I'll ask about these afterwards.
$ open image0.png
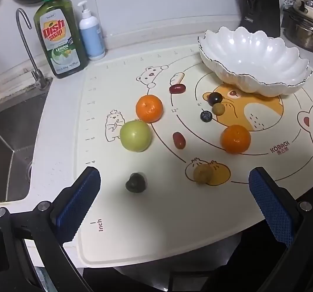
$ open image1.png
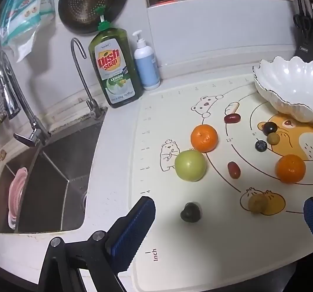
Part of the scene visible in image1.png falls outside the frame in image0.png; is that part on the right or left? left
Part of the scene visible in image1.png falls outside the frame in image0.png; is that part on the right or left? left
